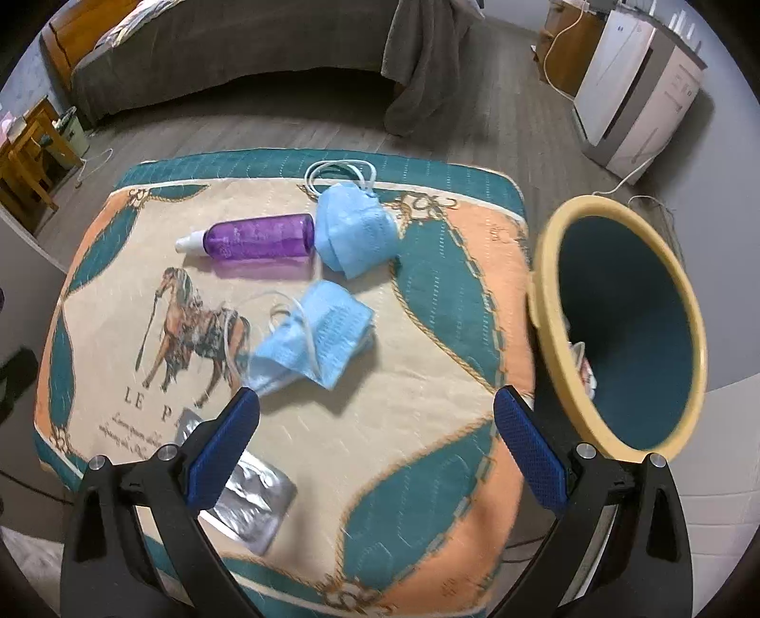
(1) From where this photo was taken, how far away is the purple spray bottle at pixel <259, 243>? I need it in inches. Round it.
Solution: That's 8 in.
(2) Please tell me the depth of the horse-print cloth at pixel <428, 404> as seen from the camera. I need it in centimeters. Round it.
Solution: 17 cm, roughly.
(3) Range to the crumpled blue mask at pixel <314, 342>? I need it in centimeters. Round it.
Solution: The crumpled blue mask at pixel <314, 342> sits about 16 cm away.
